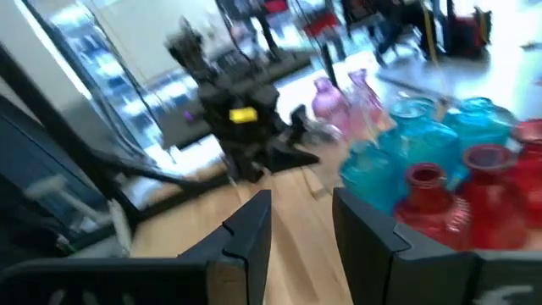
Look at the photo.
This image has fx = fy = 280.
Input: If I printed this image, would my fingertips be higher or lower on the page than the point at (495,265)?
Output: higher
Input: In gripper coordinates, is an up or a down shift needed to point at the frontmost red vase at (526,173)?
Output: down
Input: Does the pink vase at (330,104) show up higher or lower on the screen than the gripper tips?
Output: higher
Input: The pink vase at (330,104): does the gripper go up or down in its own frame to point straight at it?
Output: down
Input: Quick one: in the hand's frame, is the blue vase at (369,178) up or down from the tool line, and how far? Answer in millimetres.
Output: down: 74
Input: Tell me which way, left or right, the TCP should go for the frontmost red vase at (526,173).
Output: right
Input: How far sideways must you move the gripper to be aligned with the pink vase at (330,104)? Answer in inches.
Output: right: 3.3
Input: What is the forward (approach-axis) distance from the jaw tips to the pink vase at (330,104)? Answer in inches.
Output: 15.2
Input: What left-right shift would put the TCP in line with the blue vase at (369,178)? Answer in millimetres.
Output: right: 89
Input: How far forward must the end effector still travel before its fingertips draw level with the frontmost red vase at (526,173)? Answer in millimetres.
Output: 129
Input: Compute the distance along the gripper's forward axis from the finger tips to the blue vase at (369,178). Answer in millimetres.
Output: 173
